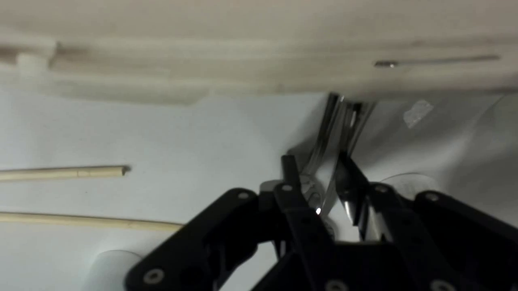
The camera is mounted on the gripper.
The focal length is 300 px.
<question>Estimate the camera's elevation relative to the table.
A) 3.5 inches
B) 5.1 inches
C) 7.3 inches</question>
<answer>B) 5.1 inches</answer>
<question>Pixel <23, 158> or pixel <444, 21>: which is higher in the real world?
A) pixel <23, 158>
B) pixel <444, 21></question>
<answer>B) pixel <444, 21></answer>
